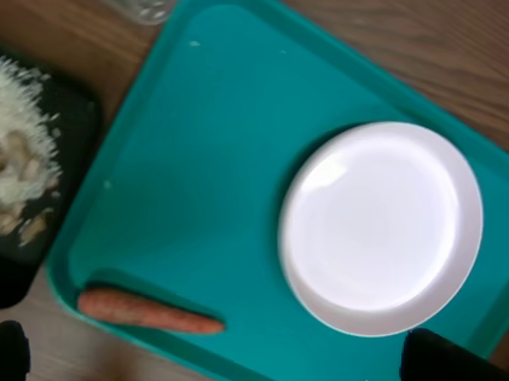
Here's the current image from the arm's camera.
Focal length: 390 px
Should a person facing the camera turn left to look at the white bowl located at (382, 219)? yes
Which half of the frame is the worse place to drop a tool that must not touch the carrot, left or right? left
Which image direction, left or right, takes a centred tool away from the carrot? right
